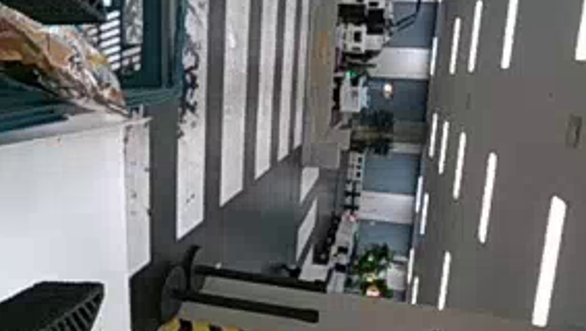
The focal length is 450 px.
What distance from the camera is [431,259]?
418.75 inches

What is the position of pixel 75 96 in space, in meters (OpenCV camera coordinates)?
(-0.144, -0.046, 0.290)

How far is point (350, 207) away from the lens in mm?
13766

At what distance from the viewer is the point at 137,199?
7.165ft

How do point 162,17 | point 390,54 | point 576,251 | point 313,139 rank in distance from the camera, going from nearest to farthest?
point 162,17 → point 576,251 → point 313,139 → point 390,54

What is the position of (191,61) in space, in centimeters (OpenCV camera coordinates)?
(-60.8, -62.7, 264.7)

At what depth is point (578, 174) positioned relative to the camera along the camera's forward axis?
3637 mm

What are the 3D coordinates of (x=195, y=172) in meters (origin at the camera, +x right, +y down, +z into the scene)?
(-0.627, 0.045, 2.870)

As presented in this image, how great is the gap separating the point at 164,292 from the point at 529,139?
4164 mm

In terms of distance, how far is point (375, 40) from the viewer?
9.734 m

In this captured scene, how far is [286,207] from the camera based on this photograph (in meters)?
6.063

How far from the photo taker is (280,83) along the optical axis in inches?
195.87

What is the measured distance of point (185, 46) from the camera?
8.350 feet

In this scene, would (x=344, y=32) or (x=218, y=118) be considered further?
(x=344, y=32)

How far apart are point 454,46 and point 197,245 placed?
903.0 cm

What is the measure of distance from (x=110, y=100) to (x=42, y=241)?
11.64 inches

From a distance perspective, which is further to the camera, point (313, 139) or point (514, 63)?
point (313, 139)

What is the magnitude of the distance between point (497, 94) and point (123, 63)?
21.962 ft

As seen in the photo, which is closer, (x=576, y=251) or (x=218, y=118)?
(x=218, y=118)

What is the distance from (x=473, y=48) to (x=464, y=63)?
805 millimetres

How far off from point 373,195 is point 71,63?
13587 mm

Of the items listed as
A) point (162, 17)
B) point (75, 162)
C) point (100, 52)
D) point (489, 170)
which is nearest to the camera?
point (100, 52)

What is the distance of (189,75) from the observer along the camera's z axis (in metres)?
2.627
